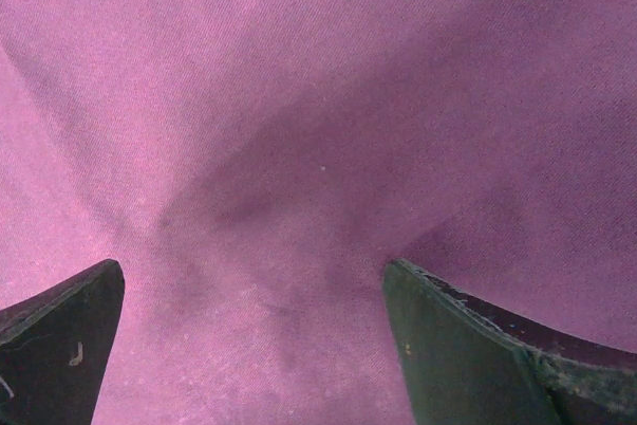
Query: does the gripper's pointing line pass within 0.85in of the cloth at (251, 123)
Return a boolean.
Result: false
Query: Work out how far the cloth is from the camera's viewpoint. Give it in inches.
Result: It's about 5.8in away.
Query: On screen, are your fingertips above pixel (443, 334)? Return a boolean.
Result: True.
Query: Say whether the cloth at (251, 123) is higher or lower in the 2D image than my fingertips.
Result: In the 2D image, the cloth at (251, 123) appears higher than the fingertips.
